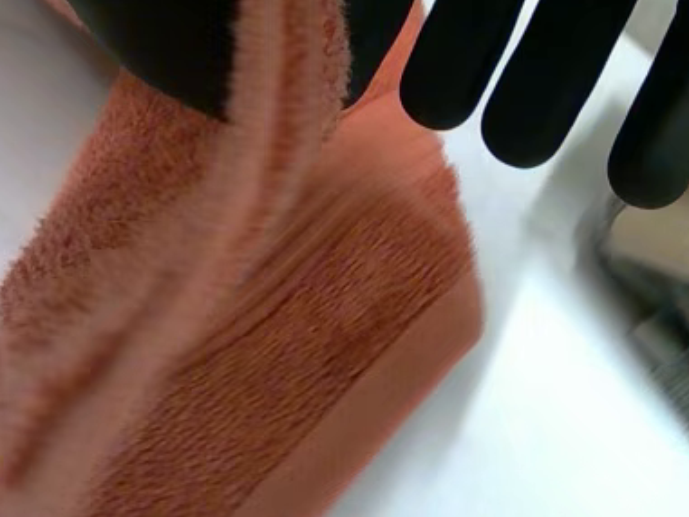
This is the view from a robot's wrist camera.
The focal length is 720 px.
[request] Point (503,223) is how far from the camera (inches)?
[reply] Relative to the camera, point (503,223) sits at a depth of 10.8 inches.
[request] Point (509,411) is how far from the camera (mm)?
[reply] The camera sees point (509,411) at a depth of 211 millimeters.
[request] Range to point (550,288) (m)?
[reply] From the lens, point (550,288) is about 0.262 meters away.
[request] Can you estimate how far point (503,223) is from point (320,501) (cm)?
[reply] distance from point (320,501) to point (503,223) is roughly 14.7 centimeters
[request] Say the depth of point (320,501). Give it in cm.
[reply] The camera is separated from point (320,501) by 16.1 centimeters.
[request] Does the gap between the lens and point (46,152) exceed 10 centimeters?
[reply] Yes.
